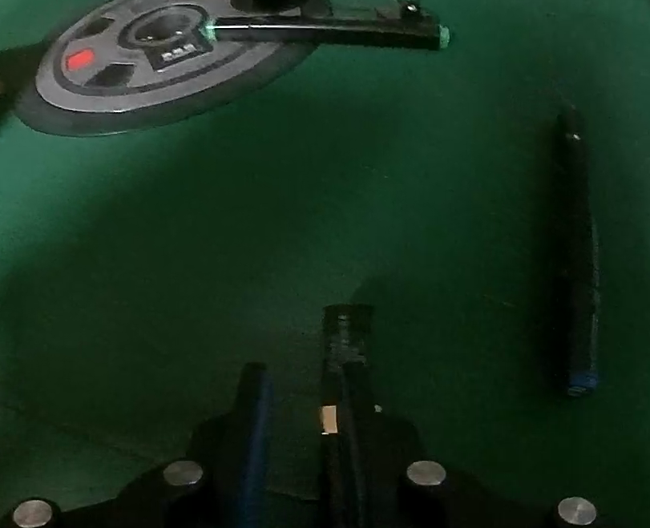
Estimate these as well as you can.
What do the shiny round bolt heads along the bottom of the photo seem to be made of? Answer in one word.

Metal

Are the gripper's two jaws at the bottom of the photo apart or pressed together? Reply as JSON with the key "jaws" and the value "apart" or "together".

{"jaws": "apart"}

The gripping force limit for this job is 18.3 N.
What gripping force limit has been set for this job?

The gripping force limit is 18.3 N.

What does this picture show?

A dark gripper reaches over a green surface that holds a grey round object with a dark rim and some slim black pen-like items.

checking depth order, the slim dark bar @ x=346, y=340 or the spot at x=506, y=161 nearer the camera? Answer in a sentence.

That would be the slim dark bar @ x=346, y=340.

